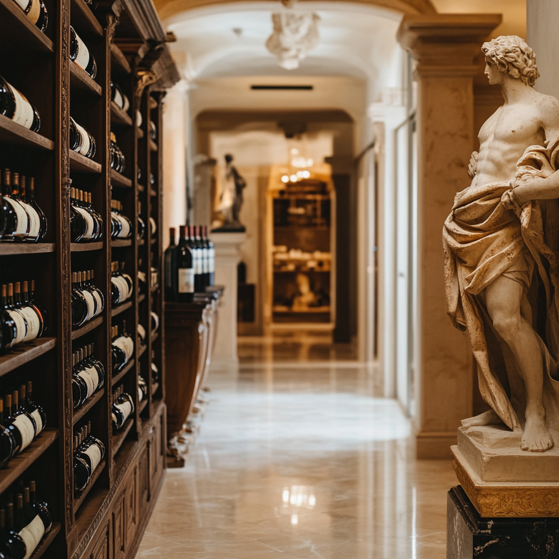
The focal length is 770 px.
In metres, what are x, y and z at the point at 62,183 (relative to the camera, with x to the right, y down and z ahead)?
(-0.66, -0.29, 2.34)

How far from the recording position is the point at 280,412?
716 cm

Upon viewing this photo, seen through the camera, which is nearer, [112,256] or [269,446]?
[112,256]

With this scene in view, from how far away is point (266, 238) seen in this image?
14313 millimetres

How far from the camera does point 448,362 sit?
5.70 metres

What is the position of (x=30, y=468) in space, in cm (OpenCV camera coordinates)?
(-76, 57, 235)

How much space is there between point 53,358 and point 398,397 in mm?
5899

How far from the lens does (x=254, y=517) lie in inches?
170

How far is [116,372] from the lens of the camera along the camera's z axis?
3505 millimetres

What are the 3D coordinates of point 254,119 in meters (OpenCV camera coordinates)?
(-0.40, -2.54, 12.22)

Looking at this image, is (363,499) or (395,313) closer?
(363,499)

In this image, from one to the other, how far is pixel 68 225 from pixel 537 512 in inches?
76.4

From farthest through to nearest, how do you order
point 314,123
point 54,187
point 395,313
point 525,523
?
1. point 314,123
2. point 395,313
3. point 525,523
4. point 54,187

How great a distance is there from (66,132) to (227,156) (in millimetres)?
8932

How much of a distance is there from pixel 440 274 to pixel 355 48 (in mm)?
3721

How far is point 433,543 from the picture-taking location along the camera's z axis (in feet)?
12.9

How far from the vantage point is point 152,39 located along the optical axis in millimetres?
4148

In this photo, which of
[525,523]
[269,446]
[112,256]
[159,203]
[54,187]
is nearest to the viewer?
[54,187]

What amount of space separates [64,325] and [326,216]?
1365cm

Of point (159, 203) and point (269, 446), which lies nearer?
point (159, 203)

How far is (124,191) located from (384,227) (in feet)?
14.7

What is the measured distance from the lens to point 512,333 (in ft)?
9.64

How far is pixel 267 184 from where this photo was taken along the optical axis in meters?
13.8
